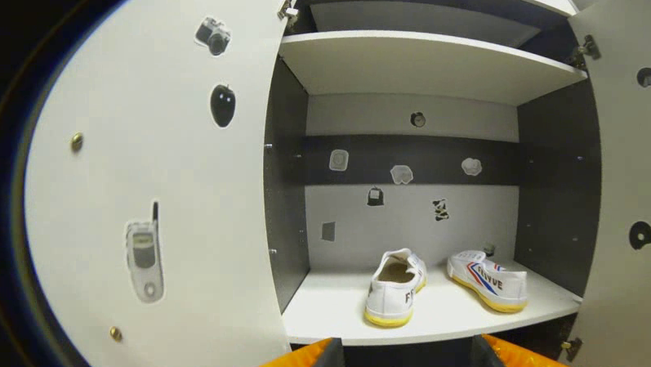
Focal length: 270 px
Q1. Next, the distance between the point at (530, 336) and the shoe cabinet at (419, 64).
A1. They're about 651mm apart.

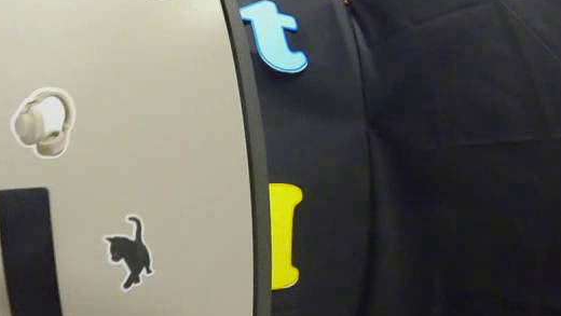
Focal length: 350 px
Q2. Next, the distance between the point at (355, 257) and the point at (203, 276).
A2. They're about 806mm apart.

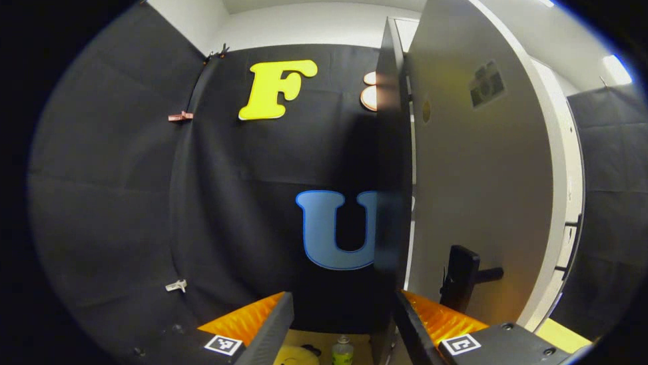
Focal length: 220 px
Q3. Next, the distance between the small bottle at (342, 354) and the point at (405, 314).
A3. They're about 514mm apart.

